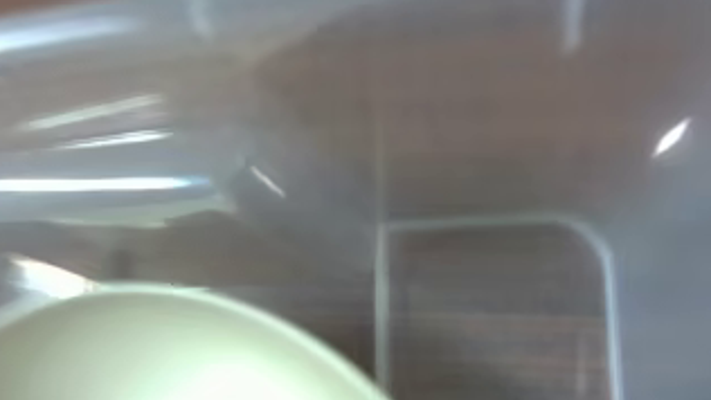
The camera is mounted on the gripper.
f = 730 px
### what is distance of point column 444, row 178 to the camera
Use centimeters. Number only.
21.9

### what is distance of point column 410, row 279 to the camera
Use centimeters. Number only.
23.8

### Distance, point column 635, row 151 to point column 410, row 279, in centimeters? Number only.
7.9

### Depth estimate for point column 590, row 313, please. Use centimeters. Number only.
22.3

### At what distance from the camera does point column 635, row 151 appear, in centimeters? Number only.
22.8

### Depth of point column 653, row 120 from the viewer, in centimeters? Number only.
22.4

### does point column 698, row 360 sit further than 10 centimeters away from the lens
yes

### How far is point column 565, row 383 from me, looking through this camera, in centimeters? Number only.
22.1

